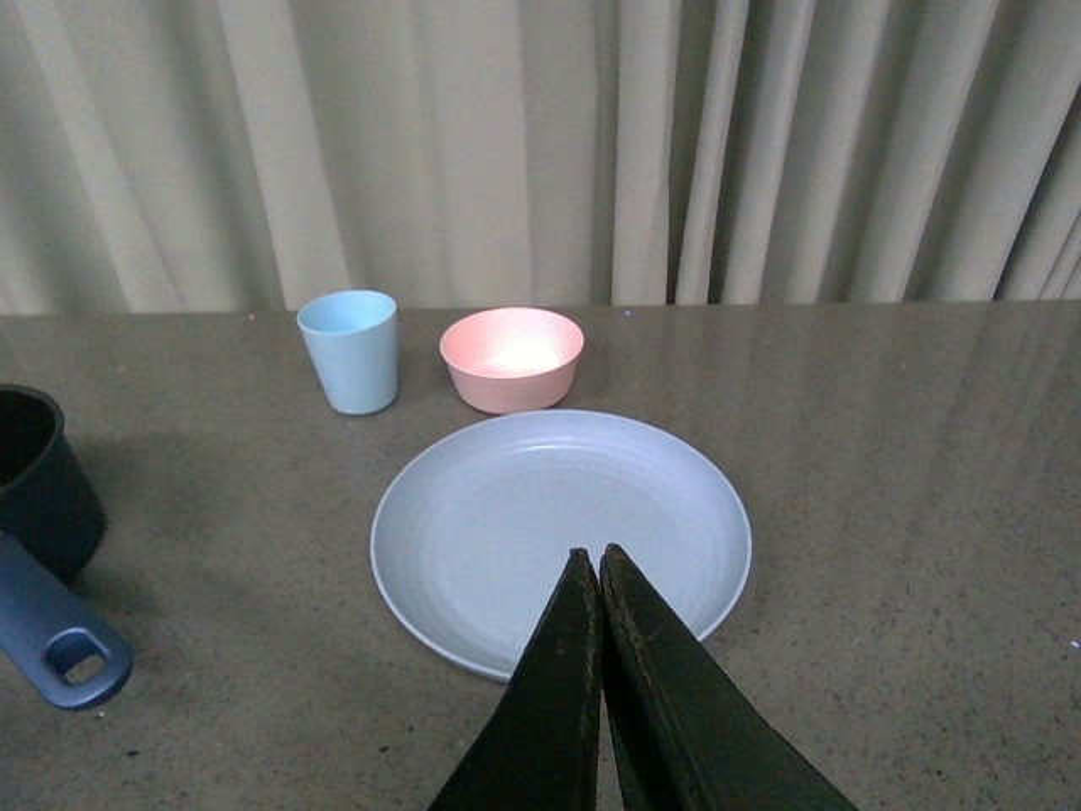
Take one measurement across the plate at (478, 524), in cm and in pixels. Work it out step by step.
Real span ≈ 21.8 cm
Edges: (375, 575), (739, 499)
Apparent span = √((739 − 375)² + (575 − 499)²) = 372 px
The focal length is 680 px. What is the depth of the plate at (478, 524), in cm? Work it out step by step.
Depth = focal length × real span ÷ apparent span = 680 × 21.8 ÷ 372 = 39.8 cm
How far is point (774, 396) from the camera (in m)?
0.56
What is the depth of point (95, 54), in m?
0.57
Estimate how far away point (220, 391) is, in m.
0.58
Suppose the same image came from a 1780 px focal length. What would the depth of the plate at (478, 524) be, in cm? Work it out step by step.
Depth = focal length × real span ÷ apparent span = 1780 × 21.8 ÷ 372 = 104.3 cm
